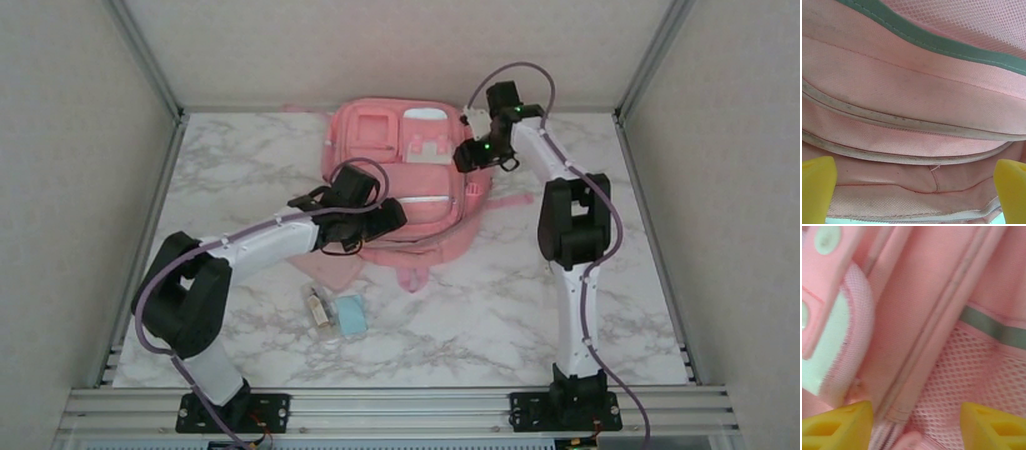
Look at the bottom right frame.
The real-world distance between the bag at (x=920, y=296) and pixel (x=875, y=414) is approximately 0.06 metres.
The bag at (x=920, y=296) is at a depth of 0.08 metres.
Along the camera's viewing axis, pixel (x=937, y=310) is 0.08 metres out.
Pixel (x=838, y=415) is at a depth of 0.07 metres.
